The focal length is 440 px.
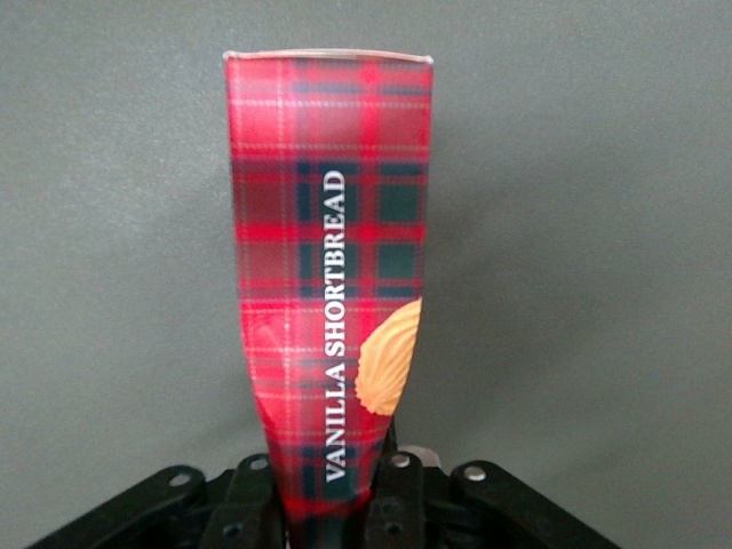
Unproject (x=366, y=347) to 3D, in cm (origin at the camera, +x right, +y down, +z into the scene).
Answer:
(-0.1, 1.4, 9.5)

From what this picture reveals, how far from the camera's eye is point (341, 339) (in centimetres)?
9.5

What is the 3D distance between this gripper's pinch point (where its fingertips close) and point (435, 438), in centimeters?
6.4

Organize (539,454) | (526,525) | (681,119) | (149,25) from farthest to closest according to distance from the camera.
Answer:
(539,454)
(681,119)
(149,25)
(526,525)

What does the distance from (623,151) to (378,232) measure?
14.9 cm

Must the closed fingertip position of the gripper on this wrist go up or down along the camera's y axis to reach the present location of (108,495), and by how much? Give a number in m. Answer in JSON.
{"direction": "down", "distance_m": 0.045}

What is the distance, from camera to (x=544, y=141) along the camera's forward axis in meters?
0.18

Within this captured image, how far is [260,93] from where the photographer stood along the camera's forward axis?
0.268 feet

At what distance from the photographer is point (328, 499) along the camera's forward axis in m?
0.10

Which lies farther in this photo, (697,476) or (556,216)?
(697,476)

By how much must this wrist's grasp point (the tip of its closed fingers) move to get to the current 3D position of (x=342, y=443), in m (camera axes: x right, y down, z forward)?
(0.006, -0.016, -0.063)

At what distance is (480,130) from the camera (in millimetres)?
178

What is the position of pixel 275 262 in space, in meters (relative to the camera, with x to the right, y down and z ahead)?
(-0.019, -0.004, 0.090)

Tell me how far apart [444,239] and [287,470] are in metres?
0.12

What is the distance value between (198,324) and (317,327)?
11.0cm

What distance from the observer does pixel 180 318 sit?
0.18 m

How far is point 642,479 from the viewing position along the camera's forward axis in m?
0.22

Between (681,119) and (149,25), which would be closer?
(149,25)

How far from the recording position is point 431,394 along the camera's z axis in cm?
20.1

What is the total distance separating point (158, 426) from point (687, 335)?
24.6cm

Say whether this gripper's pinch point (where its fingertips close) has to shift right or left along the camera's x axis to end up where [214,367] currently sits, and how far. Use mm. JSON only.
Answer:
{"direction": "left", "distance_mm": 54}

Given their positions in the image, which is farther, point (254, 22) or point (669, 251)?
point (669, 251)

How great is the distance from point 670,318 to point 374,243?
0.18 meters

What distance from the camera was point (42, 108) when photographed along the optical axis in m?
0.17

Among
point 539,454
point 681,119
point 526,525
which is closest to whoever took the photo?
point 526,525

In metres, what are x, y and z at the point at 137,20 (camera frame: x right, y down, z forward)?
(-0.085, -0.096, 0.162)

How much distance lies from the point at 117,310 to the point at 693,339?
10.18 inches
